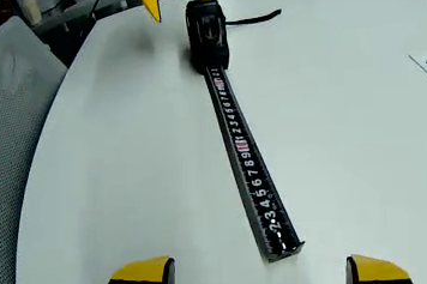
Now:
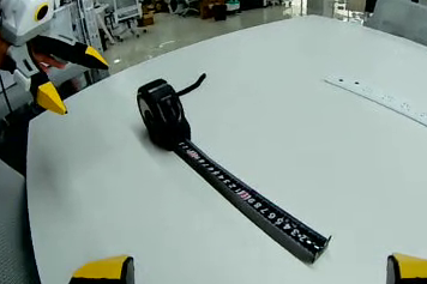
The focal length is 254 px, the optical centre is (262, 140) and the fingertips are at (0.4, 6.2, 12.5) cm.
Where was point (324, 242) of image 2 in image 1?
[294, 245]
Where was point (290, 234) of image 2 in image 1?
[263, 215]
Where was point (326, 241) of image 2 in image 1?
[298, 244]
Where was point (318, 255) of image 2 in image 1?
[280, 257]
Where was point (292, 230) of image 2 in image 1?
[268, 211]
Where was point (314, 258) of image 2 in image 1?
[274, 258]
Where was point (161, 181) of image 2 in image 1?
[176, 104]
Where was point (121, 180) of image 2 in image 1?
[142, 91]
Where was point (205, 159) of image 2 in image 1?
[228, 93]
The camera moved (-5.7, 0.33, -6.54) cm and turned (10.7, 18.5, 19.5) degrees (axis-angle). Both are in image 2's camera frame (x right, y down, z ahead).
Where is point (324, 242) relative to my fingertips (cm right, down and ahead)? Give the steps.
Match in image 1: (294, 245)
Lens distortion: large, but it has little effect on this depth
Corrected for the turn = (294, 245) rotated by (-10.7, -18.5, -19.5) degrees = (257, 299)
Shift in x = 257 - 324 = -67 px
Pixels from centre = 257 - 262 = -5 px
Depth = (focal length * move right - pixels from centre * move ahead) / shift = (254 * (-5.7) - (-5) * (-6.54)) / (-67) = (-1447.8 - 32.7) / (-67) = -1480.5 / (-67) = 22.1 cm
Right of the camera ~ 5.9 cm
Down from the camera ~ 9.7 cm
From the fingertips = (right, down, depth) - fingertips = (5.9, 9.7, 22.1) - (0.4, 6.2, 12.5) = (5.5, 3.5, 9.6) cm
Between the fingers? no
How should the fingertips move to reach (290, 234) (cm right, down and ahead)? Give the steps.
Match in image 1: (263, 215)
Lens distortion: small
Corrected for the turn = (263, 215) rotated by (-10.7, -18.5, -19.5) degrees = (214, 283)
Shift in x = 214 - 290 = -76 px
Pixels from centre = 214 - 262 = -48 px
Depth = (focal length * move right - pixels from centre * move ahead) / shift = (254 * (-5.7) - (-48) * (-6.54)) / (-76) = (-1447.8 - 313.92) / (-76) = -1761.72 / (-76) = 23.2 cm
Right of the camera ~ 2.8 cm
Down from the camera ~ 9.1 cm
From the fingertips = (right, down, depth) - fingertips = (2.8, 9.1, 23.2) - (0.4, 6.2, 12.5) = (2.4, 2.9, 10.7) cm
Between the fingers? no
